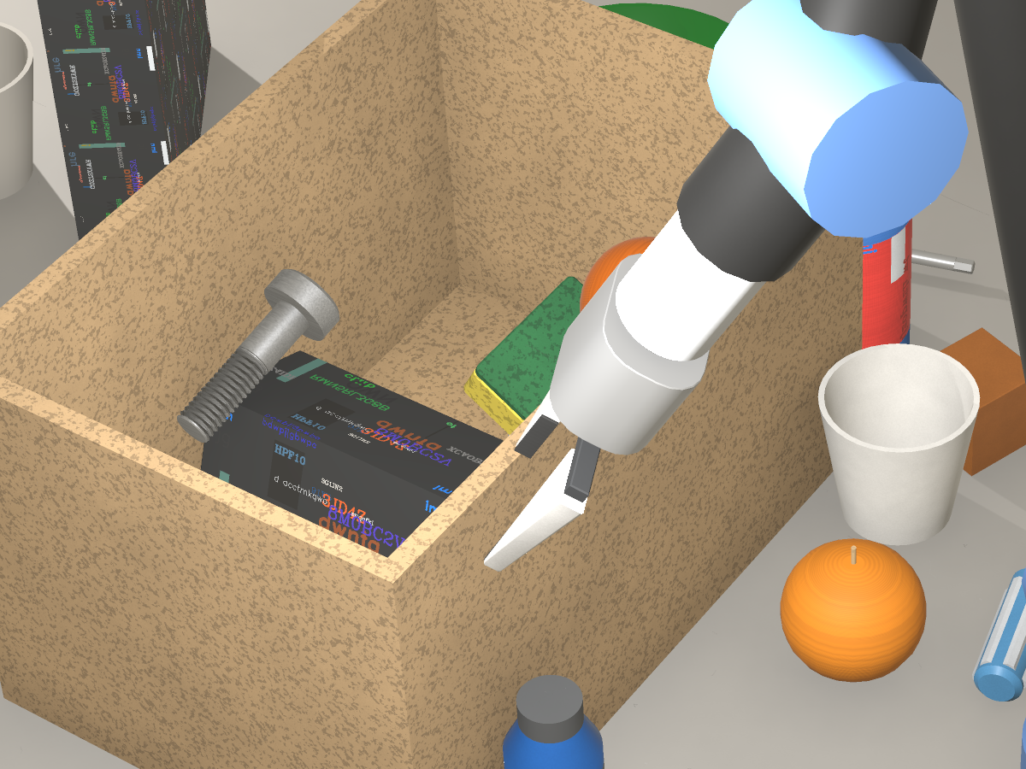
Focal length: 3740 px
For this image, is the bolt at (x=262, y=349) less than 0.75 meters away from the camera?
A. Yes
B. No
B.

Can you tell how far the spot at (x=295, y=501) is from the camera?
A. 1.83 meters
B. 3.61 meters
A.

How far does the camera sit from the cup at (x=898, y=438)?
A. 2.98 meters
B. 1.91 meters
B.

What's the camera's distance to the spot at (x=868, y=559)?
A. 0.99 meters
B. 1.79 meters
B.

Not the pixel distance, the real one: how far is the bolt at (x=262, y=349) from the cup at (x=898, y=438)?
A. 0.70 meters
B. 0.33 meters
B.

